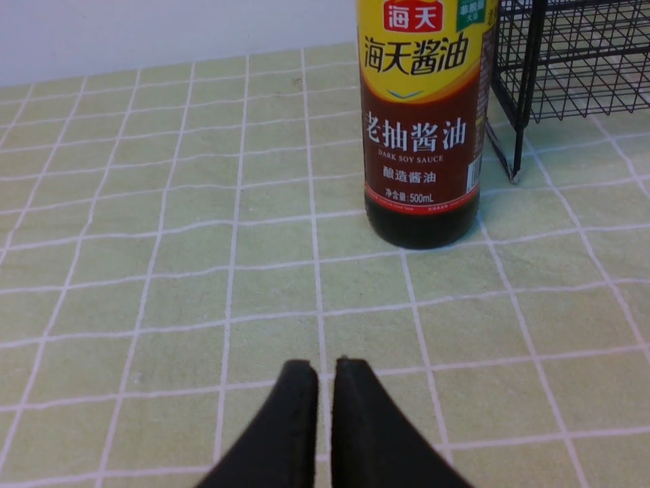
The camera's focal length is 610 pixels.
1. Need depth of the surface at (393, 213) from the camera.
Approximately 13.0 inches.
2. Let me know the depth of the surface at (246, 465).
Approximately 3.1 inches.
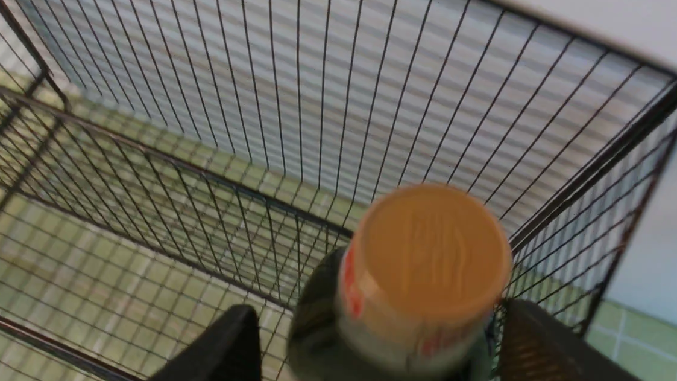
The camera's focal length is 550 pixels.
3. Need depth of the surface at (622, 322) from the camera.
Approximately 16.4 inches.
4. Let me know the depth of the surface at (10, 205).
Approximately 16.8 inches.
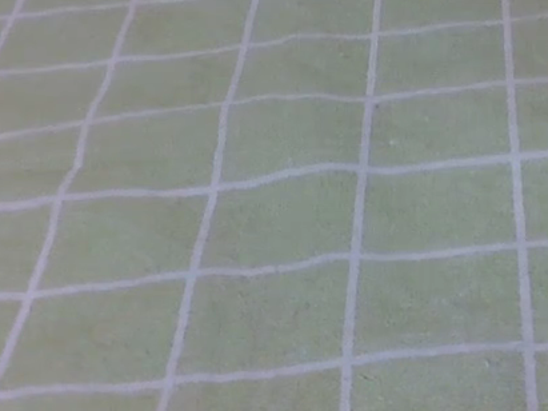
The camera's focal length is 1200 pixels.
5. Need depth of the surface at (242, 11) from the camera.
Approximately 18.3 inches.
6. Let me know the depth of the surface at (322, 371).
Approximately 12.5 inches.
